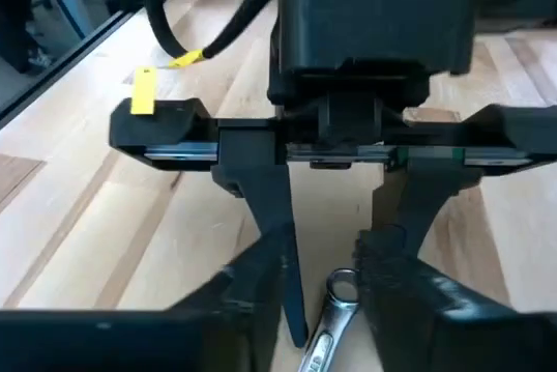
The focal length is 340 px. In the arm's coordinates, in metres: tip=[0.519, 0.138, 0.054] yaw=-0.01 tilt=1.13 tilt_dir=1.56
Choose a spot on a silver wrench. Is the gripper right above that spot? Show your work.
Silver wrench: at (328, 309)
Spot straight below the gripper: (311, 317)
Offset right in the image ≈ 0.008 m
Offset up in the image ≈ 0.002 m
Image right, in the arm's axes = (cos(yaw), sin(yaw)) = (cos(-0.01), sin(-0.01)) = (1.000, -0.010)
Image up, in the arm's axes = (-sin(yaw), cos(yaw)) = (0.010, 1.000)
Move = offset right × image right + offset up × image up = 0.008 × (1.000, -0.010) + 0.002 × (0.010, 1.000) = (0.008, 0.002) m
New position = tip + move = (0.519, 0.138) + (0.008, 0.002) = (0.527, 0.140) m
Length of the move = √(0.008² + 0.002²) = 0.008 m
Lined up (within 0.02 m)? 0.008 < 0.02, so yes
